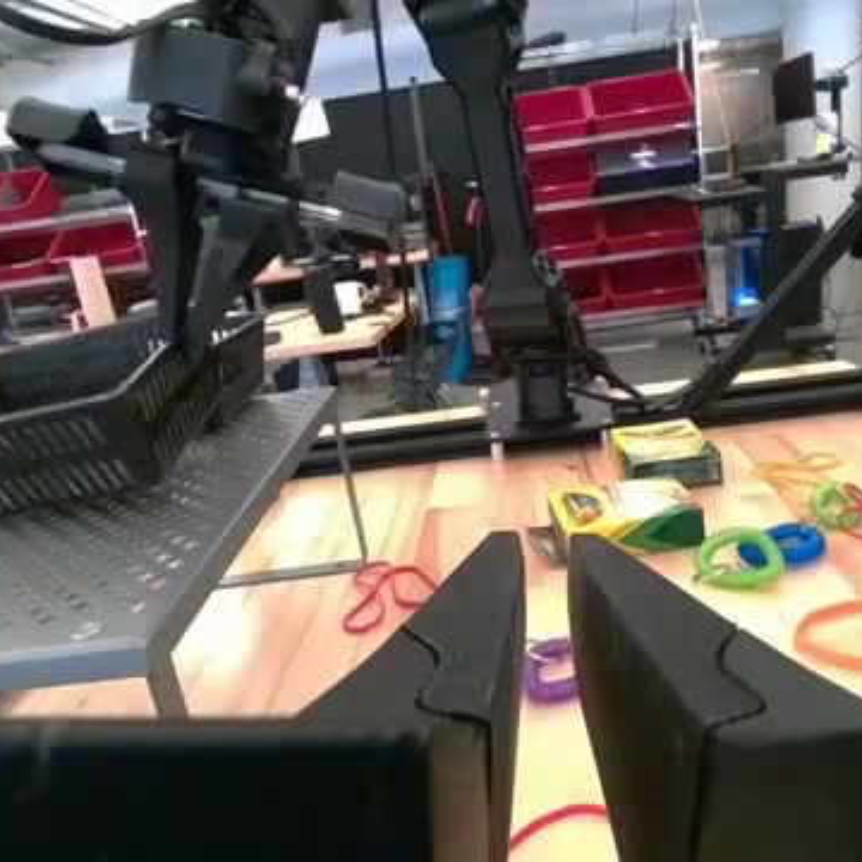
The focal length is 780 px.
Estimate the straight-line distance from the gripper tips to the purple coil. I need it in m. 0.343 m
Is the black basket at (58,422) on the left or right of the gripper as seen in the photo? left
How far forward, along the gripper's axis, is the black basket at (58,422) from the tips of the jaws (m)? 0.218 m
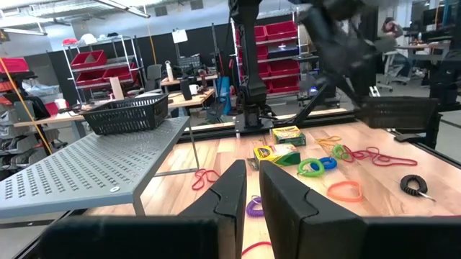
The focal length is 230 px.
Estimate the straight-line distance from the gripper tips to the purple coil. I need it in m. 0.305 m
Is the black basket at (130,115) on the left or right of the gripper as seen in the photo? left
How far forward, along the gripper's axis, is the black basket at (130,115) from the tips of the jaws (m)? 0.335 m
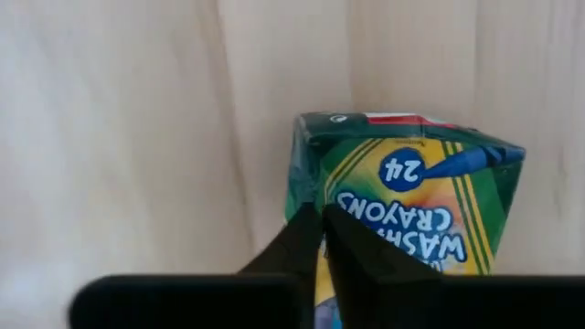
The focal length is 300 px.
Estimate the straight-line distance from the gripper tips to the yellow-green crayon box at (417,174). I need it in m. 0.037 m
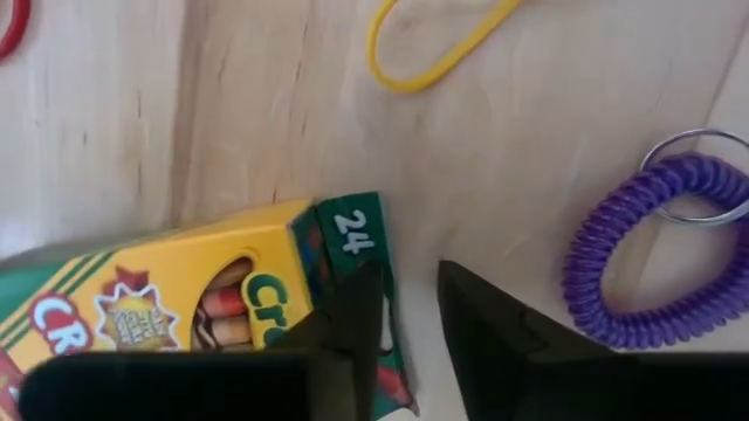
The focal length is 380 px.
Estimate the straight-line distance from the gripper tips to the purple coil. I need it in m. 0.077 m
